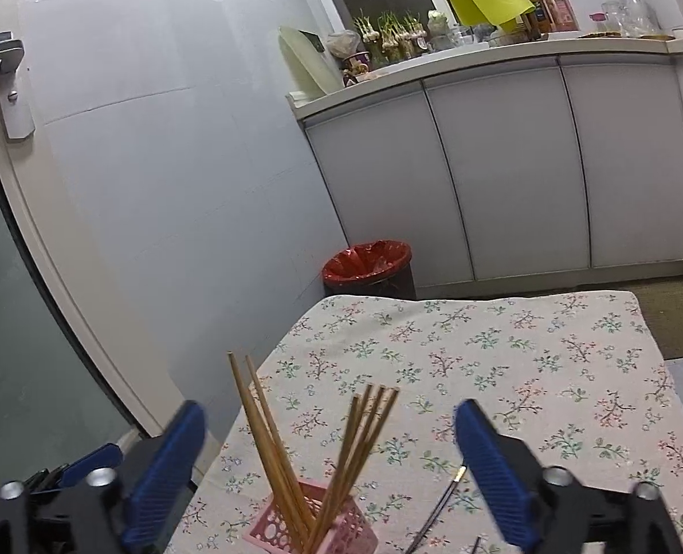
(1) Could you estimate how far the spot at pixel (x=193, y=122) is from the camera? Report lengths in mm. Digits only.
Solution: 680
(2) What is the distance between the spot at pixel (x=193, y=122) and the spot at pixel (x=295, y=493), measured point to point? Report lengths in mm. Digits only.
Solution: 733
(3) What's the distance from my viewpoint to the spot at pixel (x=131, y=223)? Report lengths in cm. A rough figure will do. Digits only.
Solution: 54
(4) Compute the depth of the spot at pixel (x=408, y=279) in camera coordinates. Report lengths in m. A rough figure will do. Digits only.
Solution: 0.98
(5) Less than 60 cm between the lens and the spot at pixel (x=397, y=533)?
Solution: Yes
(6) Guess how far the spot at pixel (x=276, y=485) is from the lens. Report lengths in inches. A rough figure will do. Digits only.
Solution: 10
